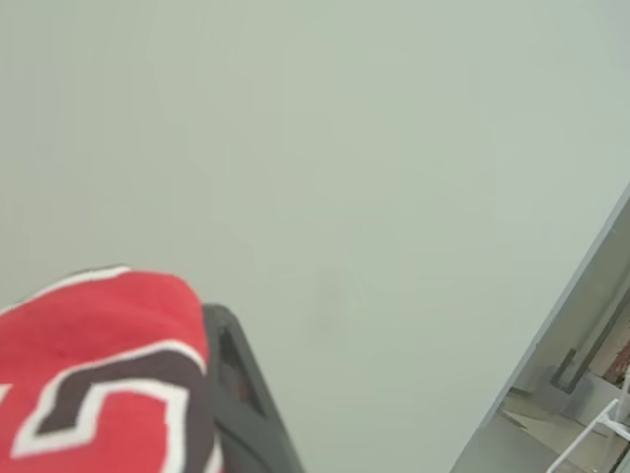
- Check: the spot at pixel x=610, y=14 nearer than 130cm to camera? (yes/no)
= Yes
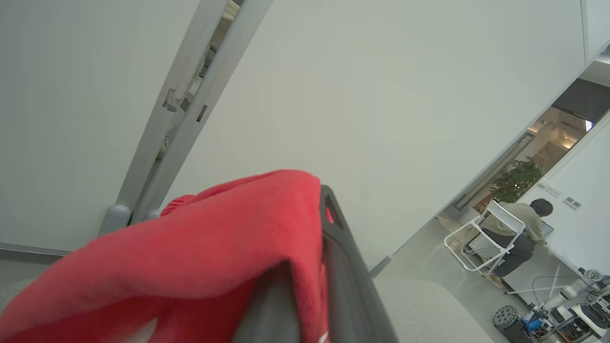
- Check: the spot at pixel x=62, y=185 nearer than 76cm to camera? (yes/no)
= Yes
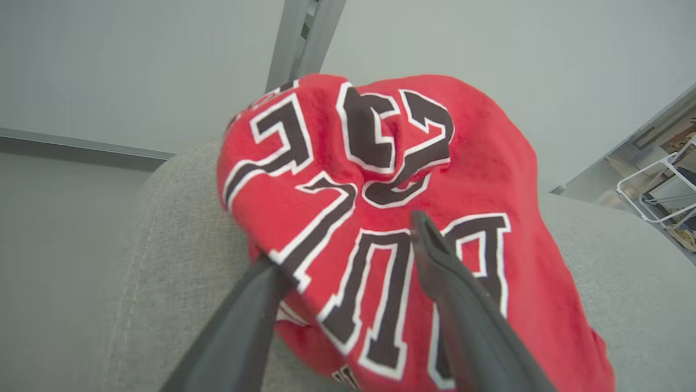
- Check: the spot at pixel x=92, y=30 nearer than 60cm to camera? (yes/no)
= Yes
